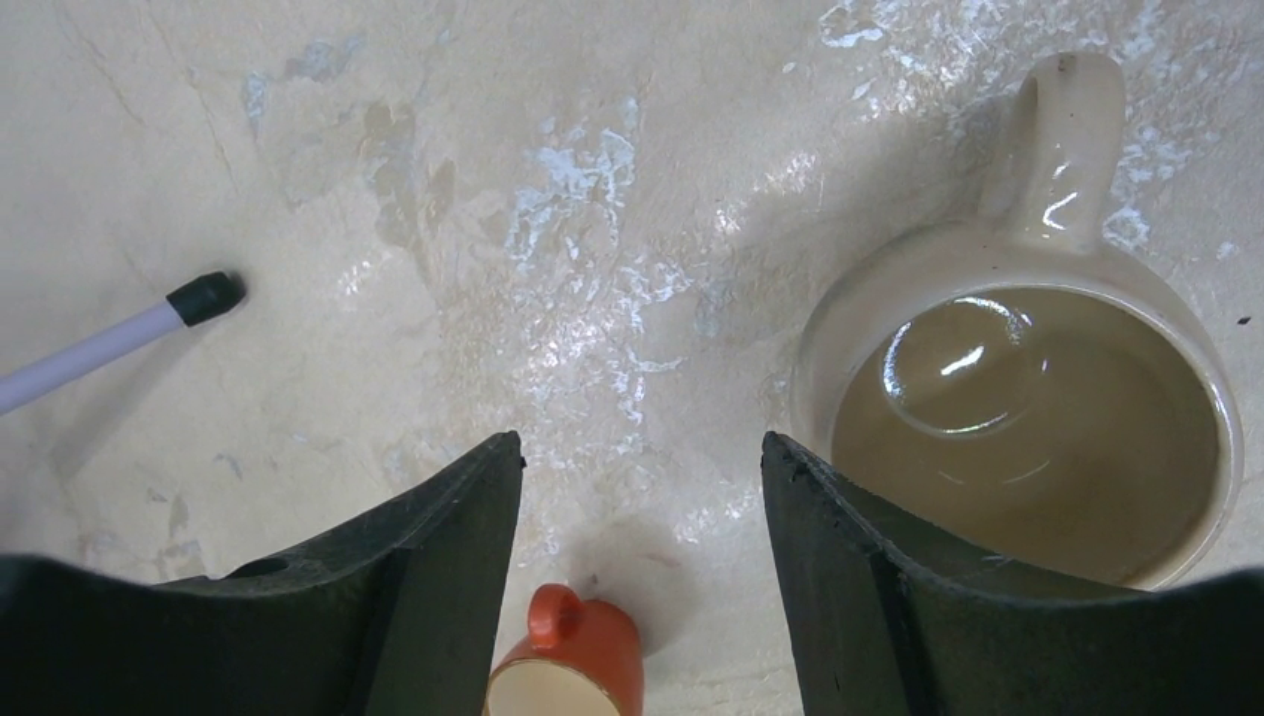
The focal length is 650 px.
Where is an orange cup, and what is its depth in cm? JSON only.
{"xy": [573, 671], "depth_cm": 24.5}
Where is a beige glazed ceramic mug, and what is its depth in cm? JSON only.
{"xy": [1011, 399], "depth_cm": 21.6}
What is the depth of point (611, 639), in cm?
27.1
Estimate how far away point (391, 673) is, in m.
0.071
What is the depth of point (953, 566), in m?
0.074
